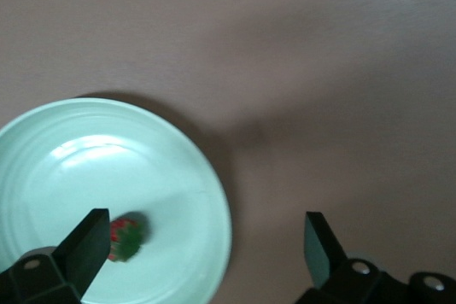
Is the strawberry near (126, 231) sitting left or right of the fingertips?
Pretty sure it's left.
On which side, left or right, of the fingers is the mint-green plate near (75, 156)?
The mint-green plate near (75, 156)? left.
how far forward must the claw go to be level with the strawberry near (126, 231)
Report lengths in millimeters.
79 mm more.
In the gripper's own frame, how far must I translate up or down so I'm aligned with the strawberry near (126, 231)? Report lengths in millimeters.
The gripper should go 39 mm down.
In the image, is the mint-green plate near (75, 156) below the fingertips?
No.
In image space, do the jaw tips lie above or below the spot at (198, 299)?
In the frame, the jaw tips are above the spot at (198, 299).
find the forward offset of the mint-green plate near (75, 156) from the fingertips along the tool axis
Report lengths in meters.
0.093 m forward.
